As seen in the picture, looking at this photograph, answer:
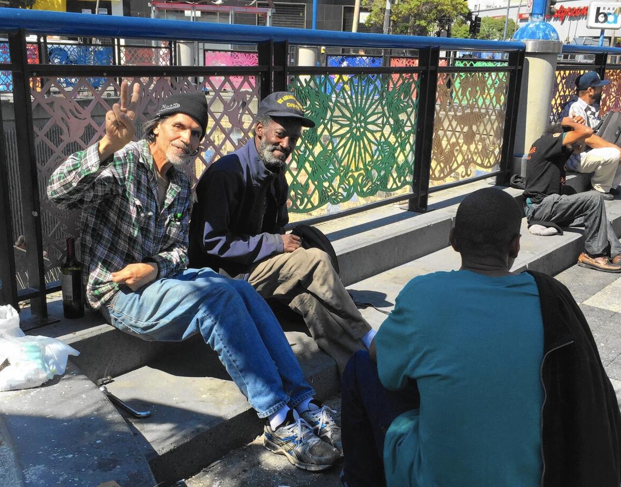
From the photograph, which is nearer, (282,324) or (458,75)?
(282,324)

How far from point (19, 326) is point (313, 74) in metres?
2.66

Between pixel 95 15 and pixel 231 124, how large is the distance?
111 centimetres

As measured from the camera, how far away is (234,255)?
349cm

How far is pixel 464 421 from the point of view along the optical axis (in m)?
1.85

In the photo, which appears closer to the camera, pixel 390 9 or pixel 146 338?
pixel 146 338

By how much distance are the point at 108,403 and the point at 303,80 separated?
109 inches

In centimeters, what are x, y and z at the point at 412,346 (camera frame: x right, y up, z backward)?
(30, -31, -193)

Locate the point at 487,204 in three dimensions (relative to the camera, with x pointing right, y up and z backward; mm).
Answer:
(554, 122, -2038)

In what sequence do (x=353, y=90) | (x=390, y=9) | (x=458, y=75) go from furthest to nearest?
(x=390, y=9), (x=458, y=75), (x=353, y=90)

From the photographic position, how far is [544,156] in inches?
245

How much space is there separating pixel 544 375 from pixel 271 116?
2.30 metres

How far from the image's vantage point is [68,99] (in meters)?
3.16

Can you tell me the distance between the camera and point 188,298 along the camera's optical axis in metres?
2.92

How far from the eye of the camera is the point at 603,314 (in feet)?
16.4

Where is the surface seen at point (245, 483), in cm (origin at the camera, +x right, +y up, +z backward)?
(-28, -104, -283)

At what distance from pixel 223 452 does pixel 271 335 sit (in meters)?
0.58

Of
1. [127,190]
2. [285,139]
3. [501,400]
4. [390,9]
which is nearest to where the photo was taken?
[501,400]

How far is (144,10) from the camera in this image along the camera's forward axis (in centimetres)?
3149

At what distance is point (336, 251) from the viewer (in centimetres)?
466

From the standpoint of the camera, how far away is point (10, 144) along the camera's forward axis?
13.8ft

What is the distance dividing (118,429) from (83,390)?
0.33 meters

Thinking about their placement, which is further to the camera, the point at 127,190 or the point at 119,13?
the point at 119,13
